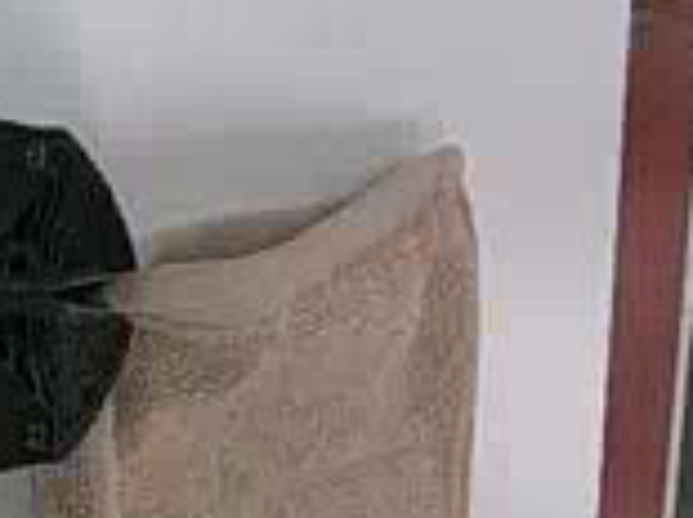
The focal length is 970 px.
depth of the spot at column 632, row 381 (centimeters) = 264
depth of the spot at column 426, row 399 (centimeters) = 35
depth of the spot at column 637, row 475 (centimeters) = 275
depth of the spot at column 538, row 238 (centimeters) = 40
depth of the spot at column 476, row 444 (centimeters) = 38
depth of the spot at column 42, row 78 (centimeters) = 23
